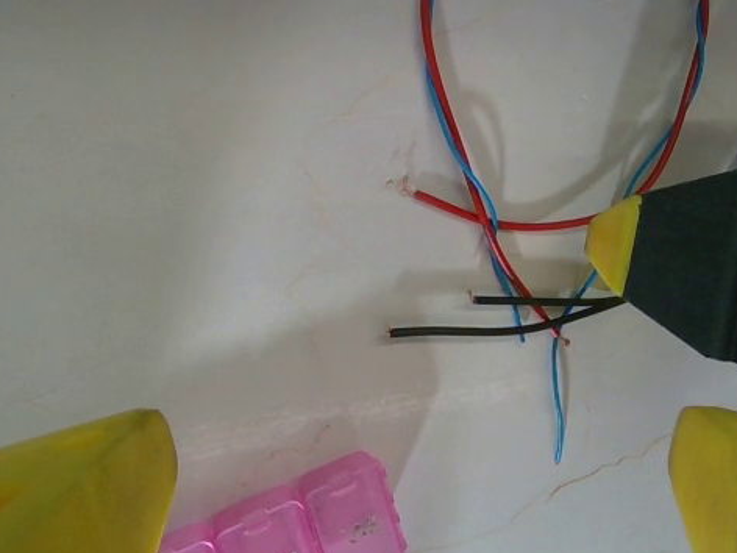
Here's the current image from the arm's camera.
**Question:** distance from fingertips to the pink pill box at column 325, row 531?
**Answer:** 13.1 cm

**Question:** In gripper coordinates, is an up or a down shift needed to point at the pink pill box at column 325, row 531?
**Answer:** down

